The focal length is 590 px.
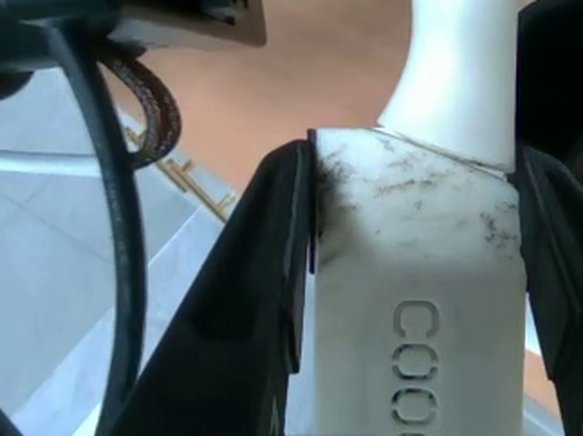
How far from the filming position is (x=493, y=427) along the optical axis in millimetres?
131

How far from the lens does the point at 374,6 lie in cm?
61.3

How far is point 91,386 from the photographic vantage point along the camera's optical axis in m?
1.64

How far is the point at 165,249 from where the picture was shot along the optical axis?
5.577 feet

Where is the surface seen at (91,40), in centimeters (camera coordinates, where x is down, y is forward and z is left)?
(-4.4, 15.0, 4.9)

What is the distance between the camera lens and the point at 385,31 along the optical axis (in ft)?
1.94

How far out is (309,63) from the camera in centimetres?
60.2

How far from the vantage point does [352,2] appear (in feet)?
2.06

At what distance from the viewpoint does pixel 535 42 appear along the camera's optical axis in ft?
0.89

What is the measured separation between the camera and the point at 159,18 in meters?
0.15
